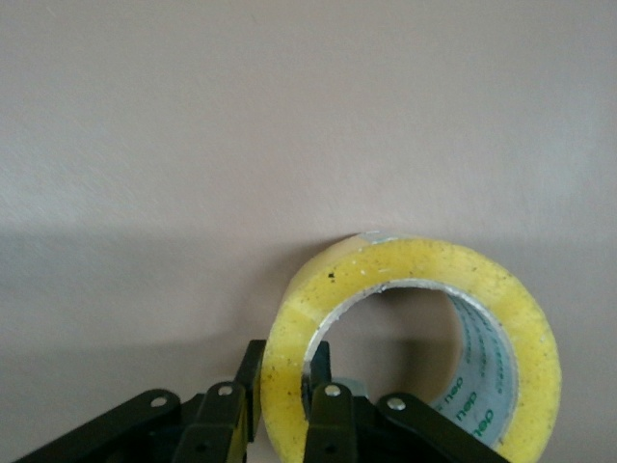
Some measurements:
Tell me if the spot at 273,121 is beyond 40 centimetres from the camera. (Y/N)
N
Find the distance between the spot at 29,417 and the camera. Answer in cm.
roughly 16 centimetres
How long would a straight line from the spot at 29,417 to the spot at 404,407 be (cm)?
roughly 16 centimetres
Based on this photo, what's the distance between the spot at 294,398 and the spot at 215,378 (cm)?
roughly 6 centimetres
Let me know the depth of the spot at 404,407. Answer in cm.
roughly 11 centimetres
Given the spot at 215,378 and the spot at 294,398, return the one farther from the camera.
the spot at 215,378
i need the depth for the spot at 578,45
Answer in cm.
roughly 20 centimetres
